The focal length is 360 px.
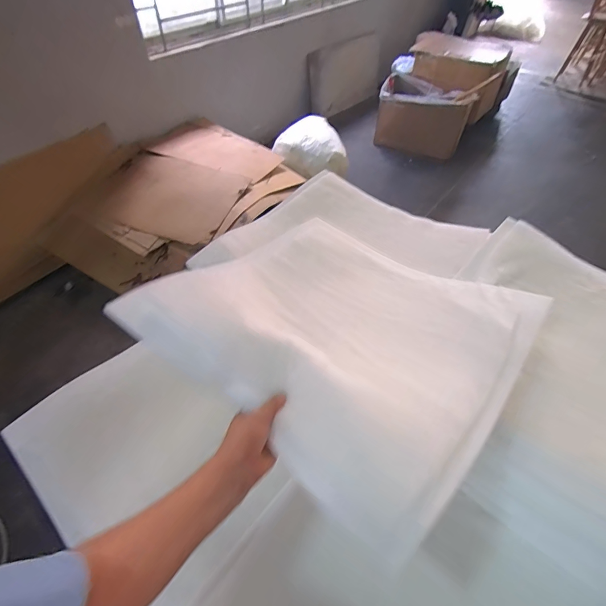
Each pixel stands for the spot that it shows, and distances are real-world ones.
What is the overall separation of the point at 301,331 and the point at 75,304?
2.158 m

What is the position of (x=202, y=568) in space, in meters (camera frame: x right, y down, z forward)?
(-0.162, 0.428, 0.584)

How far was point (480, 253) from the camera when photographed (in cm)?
88.7

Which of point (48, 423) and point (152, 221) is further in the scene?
point (152, 221)

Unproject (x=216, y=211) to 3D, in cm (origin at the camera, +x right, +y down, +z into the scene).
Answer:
(-50.1, -52.8, 208.8)

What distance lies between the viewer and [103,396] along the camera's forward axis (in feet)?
2.507

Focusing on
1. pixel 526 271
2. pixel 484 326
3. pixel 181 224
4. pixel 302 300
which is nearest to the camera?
pixel 484 326

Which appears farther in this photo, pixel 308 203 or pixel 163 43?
pixel 163 43

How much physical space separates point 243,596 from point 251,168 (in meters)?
2.366

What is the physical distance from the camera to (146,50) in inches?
81.66

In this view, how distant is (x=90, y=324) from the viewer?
88.29 inches

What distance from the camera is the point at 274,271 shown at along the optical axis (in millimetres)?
773

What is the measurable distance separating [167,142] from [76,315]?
125.6 centimetres

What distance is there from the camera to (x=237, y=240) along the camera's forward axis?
93.5 centimetres

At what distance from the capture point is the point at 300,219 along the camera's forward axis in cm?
101.7

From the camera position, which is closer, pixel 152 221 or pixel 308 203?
pixel 308 203

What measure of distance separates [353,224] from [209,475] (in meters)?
0.773

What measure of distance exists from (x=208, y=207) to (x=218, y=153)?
0.579 m

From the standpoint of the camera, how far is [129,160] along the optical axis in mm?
2381

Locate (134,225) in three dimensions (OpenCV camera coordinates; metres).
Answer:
(-0.979, -0.448, 2.098)

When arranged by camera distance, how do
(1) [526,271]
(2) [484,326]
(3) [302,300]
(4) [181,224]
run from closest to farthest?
1. (2) [484,326]
2. (3) [302,300]
3. (1) [526,271]
4. (4) [181,224]

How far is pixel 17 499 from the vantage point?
1.623 m

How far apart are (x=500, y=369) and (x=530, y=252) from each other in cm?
43.2
